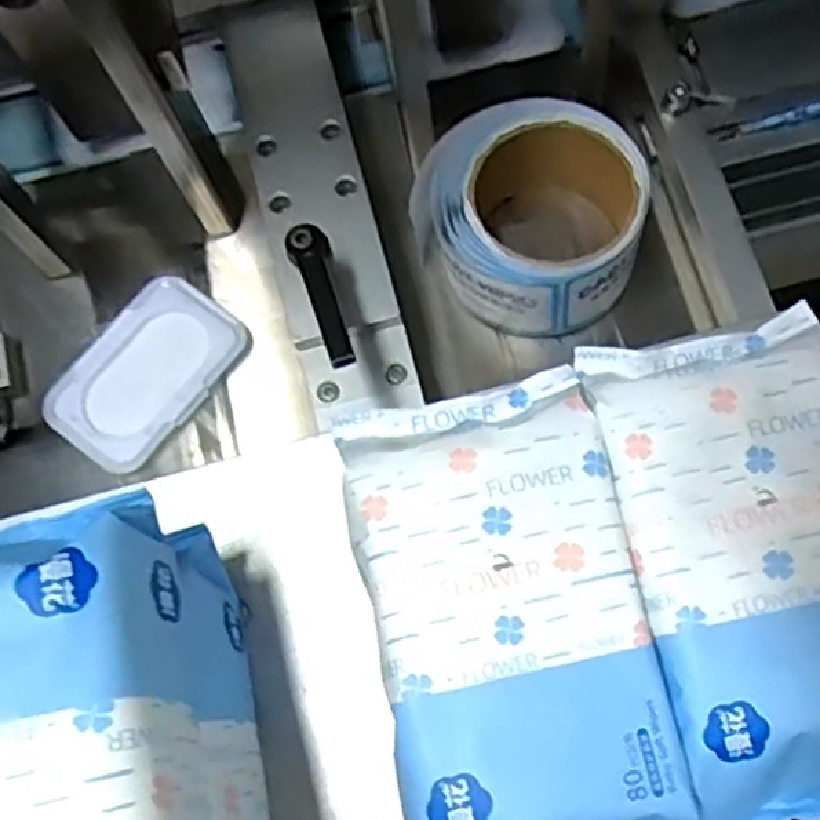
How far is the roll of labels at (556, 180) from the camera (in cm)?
43.3
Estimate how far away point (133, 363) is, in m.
0.439
